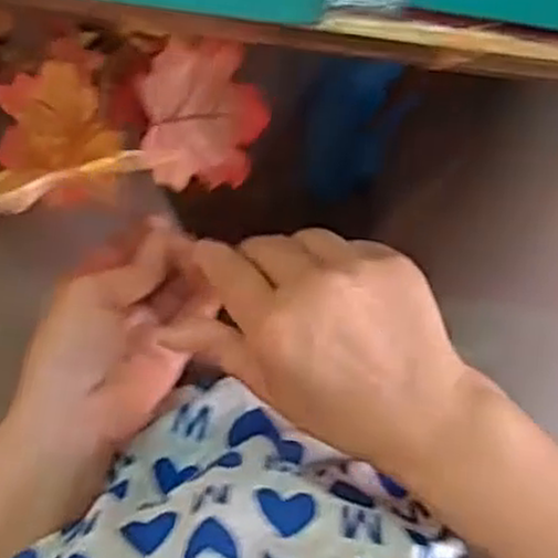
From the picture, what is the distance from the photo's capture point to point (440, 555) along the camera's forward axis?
0.344 metres

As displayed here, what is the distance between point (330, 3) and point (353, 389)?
6.23 inches

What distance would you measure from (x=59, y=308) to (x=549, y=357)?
0.343 metres

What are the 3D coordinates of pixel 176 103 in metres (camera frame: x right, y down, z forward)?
(-0.062, -0.107, 0.493)

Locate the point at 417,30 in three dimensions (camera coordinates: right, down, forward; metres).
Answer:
(0.058, -0.105, 0.345)

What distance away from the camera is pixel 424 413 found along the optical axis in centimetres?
34.6

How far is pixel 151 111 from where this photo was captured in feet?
1.616

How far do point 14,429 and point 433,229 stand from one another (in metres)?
0.324

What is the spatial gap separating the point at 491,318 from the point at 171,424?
0.251 meters

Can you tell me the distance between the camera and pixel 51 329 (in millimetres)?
394

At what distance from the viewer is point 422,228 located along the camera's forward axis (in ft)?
1.936

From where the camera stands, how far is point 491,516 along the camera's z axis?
0.347 meters

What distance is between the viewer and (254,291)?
1.188 feet

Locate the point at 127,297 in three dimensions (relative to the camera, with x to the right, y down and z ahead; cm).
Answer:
(-7.4, 0.8, 40.9)

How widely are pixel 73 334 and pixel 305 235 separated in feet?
0.386

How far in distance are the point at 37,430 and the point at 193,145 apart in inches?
7.96

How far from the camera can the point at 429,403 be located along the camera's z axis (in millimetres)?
347

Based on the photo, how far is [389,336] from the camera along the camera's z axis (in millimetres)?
346
